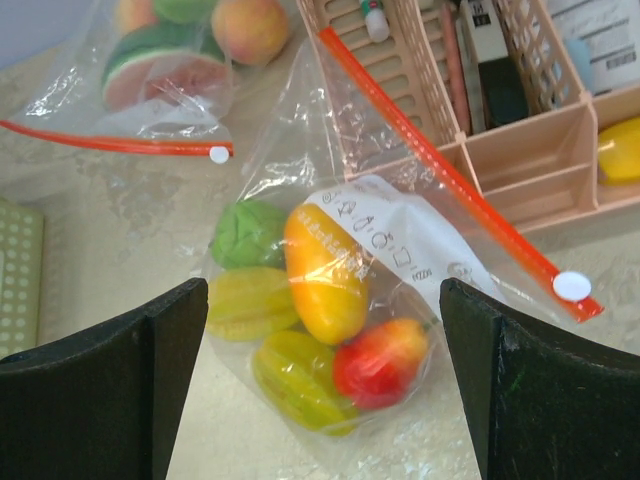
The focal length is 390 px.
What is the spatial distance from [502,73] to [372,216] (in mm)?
170

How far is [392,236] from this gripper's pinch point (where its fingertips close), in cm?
8.8

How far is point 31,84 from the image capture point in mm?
534

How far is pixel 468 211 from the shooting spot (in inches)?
9.25

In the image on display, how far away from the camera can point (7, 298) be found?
1.349ft

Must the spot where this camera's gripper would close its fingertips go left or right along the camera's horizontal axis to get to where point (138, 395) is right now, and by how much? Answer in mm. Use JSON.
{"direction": "left", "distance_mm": 45}

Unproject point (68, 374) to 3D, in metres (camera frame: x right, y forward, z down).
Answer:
(-0.047, 0.070, 0.023)

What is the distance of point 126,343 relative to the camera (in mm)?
91

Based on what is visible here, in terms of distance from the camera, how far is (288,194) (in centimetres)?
32.8

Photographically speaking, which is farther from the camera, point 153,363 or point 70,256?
point 70,256

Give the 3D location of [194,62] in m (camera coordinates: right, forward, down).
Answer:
(-0.127, 0.373, -0.175)

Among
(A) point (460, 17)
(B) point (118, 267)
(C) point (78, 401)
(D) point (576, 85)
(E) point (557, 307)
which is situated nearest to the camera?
(C) point (78, 401)

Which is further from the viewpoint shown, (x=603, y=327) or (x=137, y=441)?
(x=603, y=327)

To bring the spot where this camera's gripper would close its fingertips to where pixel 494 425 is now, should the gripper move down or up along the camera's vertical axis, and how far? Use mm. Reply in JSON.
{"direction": "down", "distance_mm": 32}

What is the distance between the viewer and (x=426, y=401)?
31.7cm

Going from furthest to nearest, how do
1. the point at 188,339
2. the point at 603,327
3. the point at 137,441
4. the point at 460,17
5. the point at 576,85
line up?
the point at 460,17 > the point at 603,327 > the point at 576,85 > the point at 188,339 > the point at 137,441

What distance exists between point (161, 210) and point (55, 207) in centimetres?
15.6

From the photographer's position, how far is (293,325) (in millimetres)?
321

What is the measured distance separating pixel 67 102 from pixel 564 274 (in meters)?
0.453

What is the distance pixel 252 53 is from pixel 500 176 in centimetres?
26.3

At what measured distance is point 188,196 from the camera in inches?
16.63

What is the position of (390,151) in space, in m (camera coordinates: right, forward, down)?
(0.045, 0.275, -0.066)

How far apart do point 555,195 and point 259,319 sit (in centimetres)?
25.7

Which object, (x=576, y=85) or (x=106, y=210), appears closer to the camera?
(x=576, y=85)

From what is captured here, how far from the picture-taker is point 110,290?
0.424 metres

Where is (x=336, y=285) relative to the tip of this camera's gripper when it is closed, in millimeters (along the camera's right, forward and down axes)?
(8, 127, 12)

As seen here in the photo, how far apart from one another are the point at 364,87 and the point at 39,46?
1.729ft
